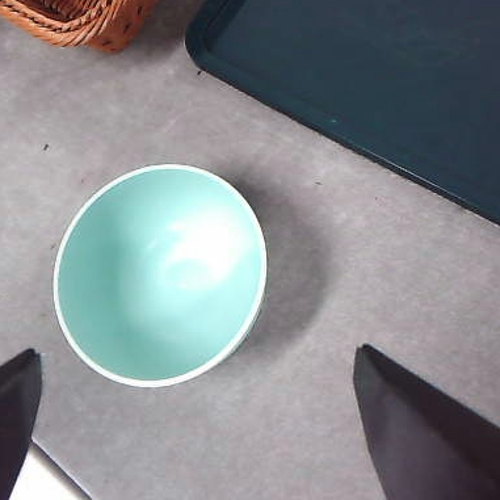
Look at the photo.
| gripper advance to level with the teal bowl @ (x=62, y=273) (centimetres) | 20.4 |
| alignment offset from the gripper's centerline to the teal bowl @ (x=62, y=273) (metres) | left by 0.078; down by 0.077 |
